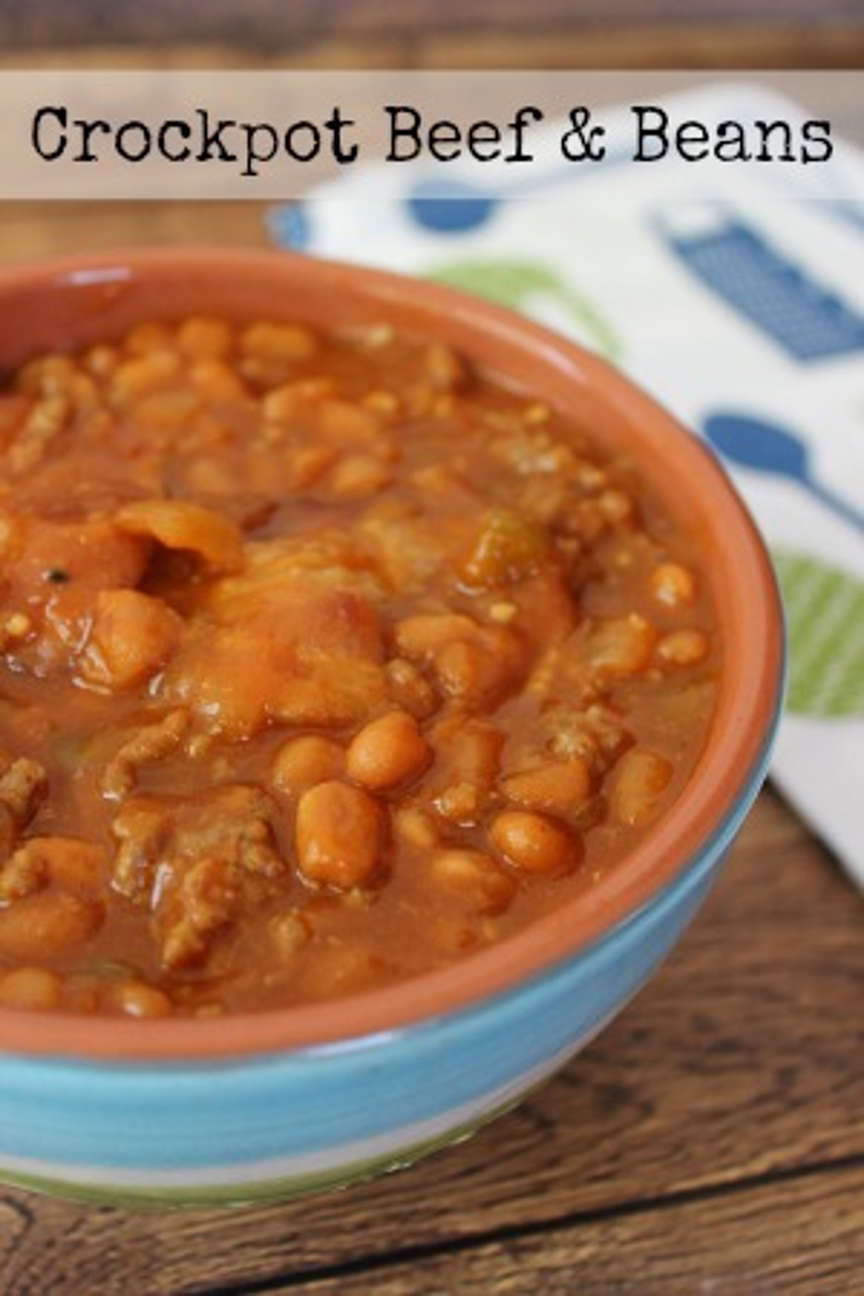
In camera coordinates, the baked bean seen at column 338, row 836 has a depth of 11 inches.
